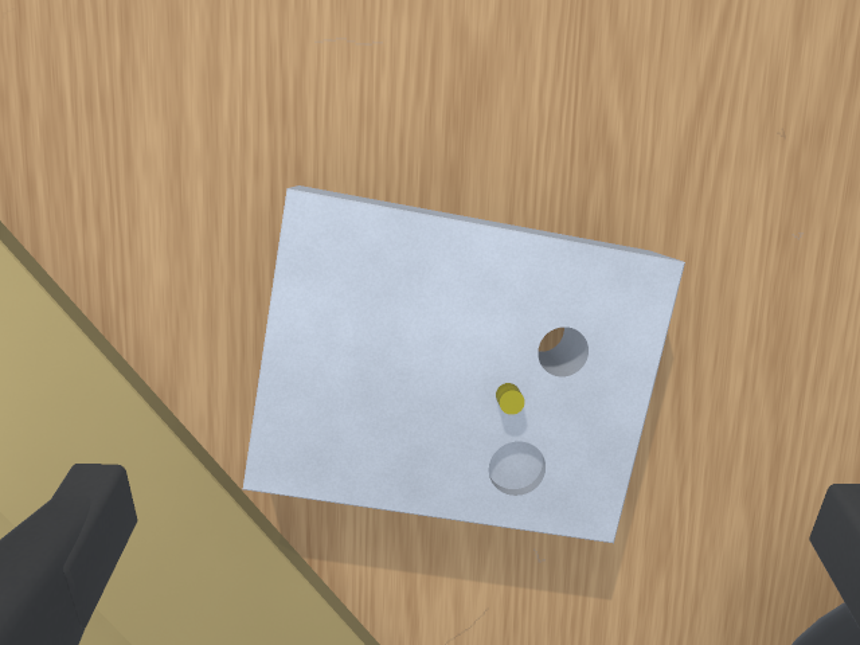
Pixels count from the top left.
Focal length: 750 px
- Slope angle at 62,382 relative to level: 0 degrees
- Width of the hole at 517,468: 2 centimeters
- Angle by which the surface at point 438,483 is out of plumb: 90 degrees
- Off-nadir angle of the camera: 12 degrees
